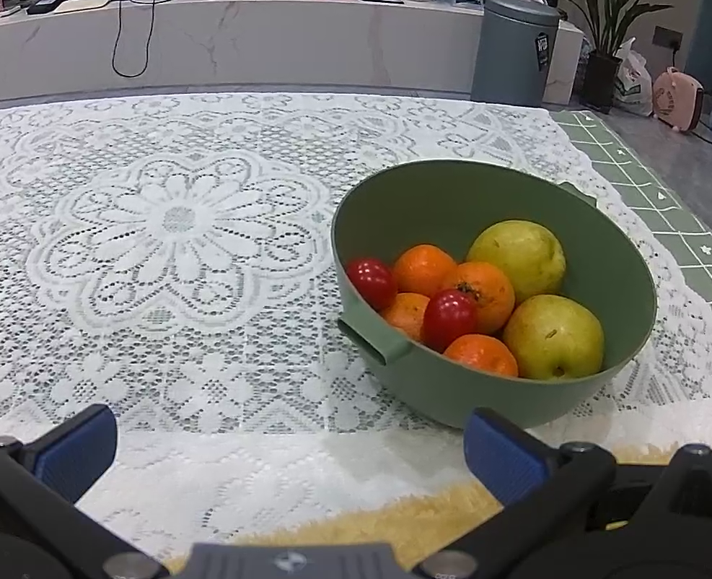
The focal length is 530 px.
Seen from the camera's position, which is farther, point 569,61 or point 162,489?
point 569,61

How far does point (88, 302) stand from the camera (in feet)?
1.14

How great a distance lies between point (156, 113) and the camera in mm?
593

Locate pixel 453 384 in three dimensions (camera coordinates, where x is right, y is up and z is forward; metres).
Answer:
(0.045, -0.043, 0.241)

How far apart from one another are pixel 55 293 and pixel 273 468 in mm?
214

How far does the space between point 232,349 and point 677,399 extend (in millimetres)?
311

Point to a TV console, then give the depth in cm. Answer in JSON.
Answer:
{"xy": [192, 28], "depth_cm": 159.6}

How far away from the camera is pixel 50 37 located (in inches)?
59.74

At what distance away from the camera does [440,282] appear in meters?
0.34

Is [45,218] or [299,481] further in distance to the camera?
[45,218]

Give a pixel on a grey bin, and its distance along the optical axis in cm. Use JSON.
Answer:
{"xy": [513, 46], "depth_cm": 152.5}

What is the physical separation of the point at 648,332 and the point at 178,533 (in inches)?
10.23

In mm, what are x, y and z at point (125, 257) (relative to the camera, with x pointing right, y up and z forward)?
(-176, 25, 390)

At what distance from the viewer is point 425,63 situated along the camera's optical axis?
1759 mm

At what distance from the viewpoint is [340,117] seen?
0.61 metres

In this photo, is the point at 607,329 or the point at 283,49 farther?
the point at 283,49

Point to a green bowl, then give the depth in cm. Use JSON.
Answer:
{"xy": [640, 302], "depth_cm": 29.1}

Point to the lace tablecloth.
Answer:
(178, 245)

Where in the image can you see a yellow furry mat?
(445, 512)

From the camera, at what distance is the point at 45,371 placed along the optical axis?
0.981 ft

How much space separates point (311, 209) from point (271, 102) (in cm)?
24.8

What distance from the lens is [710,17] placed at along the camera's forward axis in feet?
6.17
